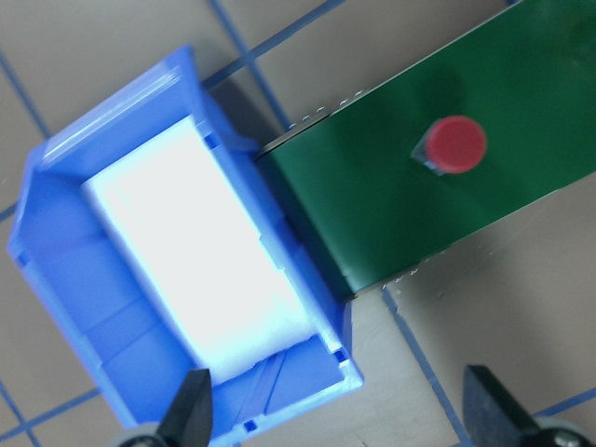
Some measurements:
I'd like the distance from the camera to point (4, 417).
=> 54.2 cm
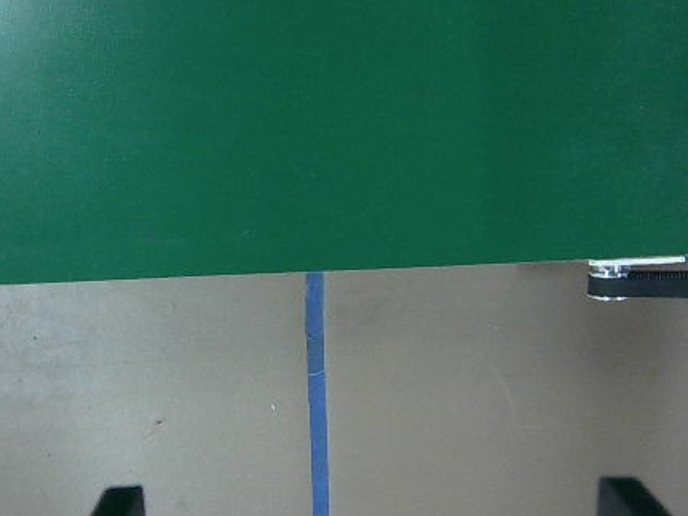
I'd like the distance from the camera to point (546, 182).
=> 35.3 cm
